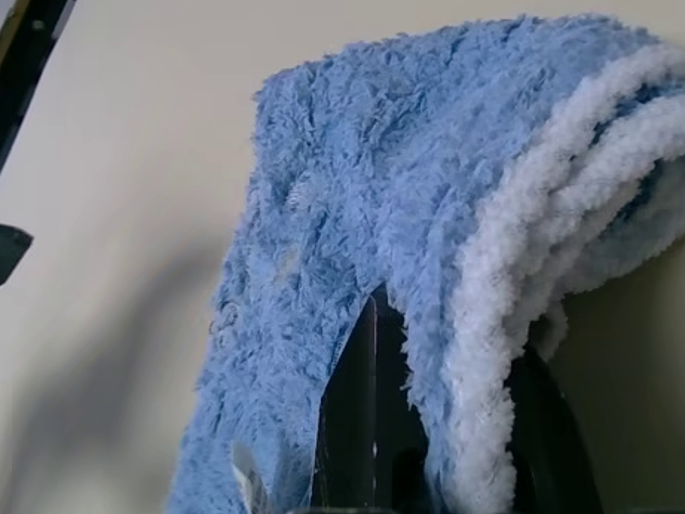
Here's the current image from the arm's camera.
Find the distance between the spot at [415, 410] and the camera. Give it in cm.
8.1
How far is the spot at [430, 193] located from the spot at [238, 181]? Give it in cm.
16.3
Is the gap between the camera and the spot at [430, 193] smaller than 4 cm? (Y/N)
N.
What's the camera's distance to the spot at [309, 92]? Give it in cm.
15.2
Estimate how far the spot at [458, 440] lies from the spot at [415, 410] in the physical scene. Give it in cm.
0.9
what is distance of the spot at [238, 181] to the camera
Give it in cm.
24.9
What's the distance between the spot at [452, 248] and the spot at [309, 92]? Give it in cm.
8.1
